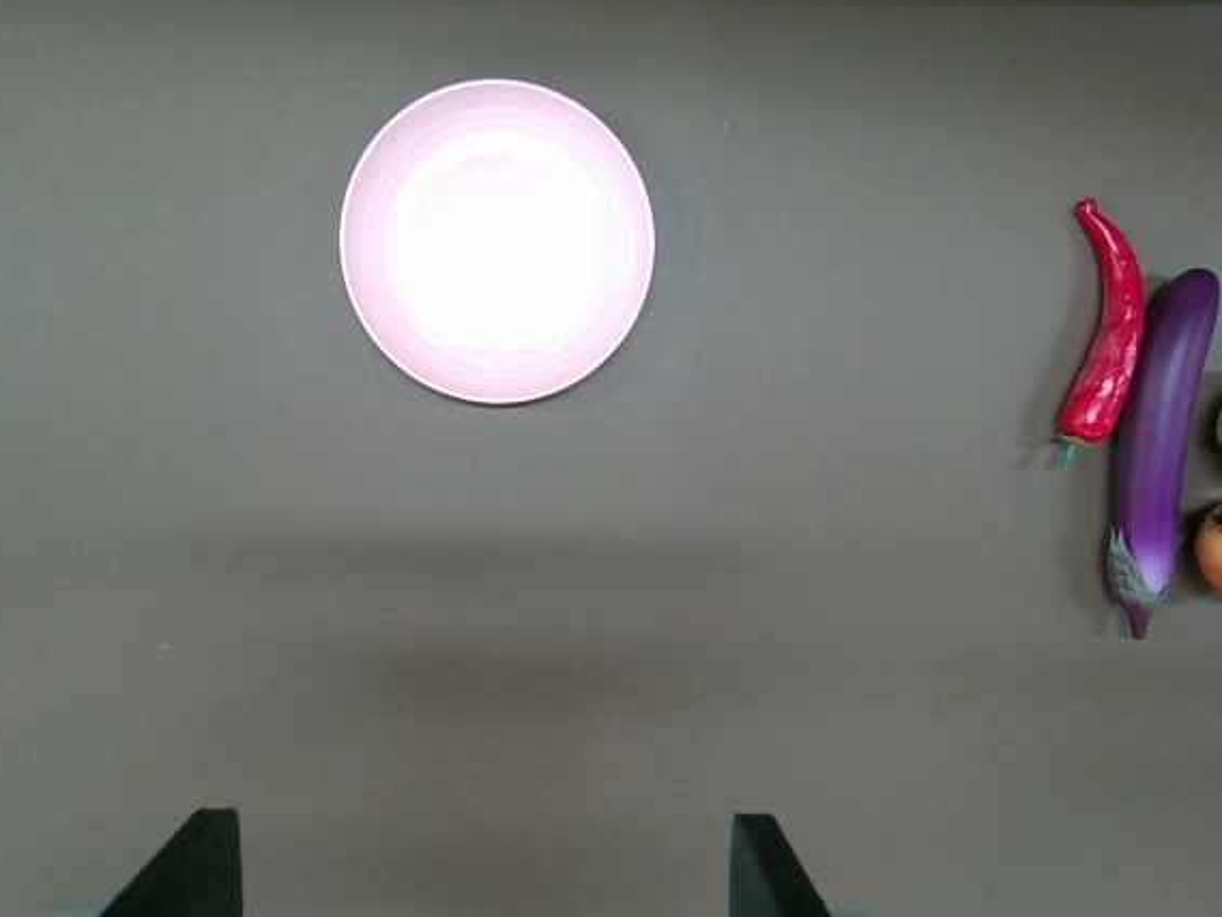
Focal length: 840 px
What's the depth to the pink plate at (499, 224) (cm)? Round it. 54 centimetres.
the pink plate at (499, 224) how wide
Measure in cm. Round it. 20 centimetres.
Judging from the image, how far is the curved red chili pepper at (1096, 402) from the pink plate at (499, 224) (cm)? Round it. 41 centimetres.
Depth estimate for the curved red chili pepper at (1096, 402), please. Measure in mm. 550 millimetres.
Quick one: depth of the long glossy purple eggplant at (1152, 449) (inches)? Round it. 22 inches.
